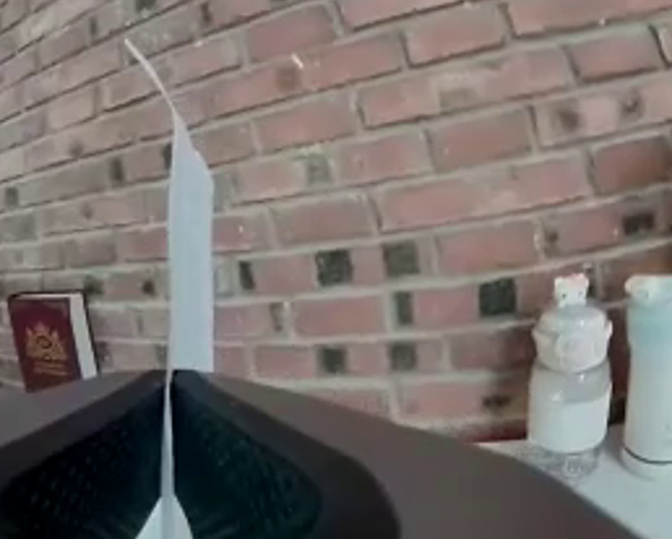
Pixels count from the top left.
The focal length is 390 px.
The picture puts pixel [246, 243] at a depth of 48.9cm.
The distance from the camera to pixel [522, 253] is 45.5cm.
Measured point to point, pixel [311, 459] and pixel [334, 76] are 43.2cm apart.
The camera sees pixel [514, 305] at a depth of 46.9cm.
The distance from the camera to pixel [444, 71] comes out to 41.5cm.
